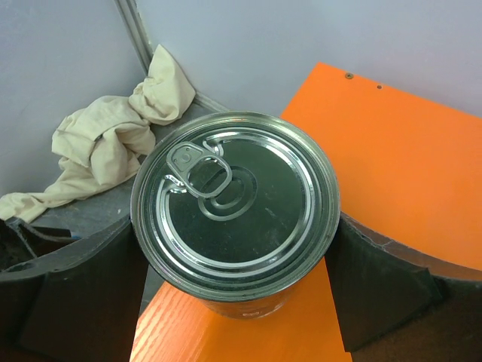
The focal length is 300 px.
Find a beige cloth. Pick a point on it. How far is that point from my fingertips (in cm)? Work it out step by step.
Where the fingertips would meet: pixel (237, 215), depth ≈ 14.9 cm
Beige cloth: pixel (99, 141), depth ≈ 57.3 cm
Forward = object depth − fingertip depth = 57.3 − 14.9 = 42.4 cm
Right of the fingertips ≈ -27.5 cm
Down from the fingertips ≈ -9.6 cm
Straight-line distance = √(forward² + right² + down²) = √(42.4² + (-27.5)² + (-9.6)²) = 51.4 cm
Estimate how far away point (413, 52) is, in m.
0.376
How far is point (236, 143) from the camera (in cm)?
12.8
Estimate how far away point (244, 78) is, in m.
0.614
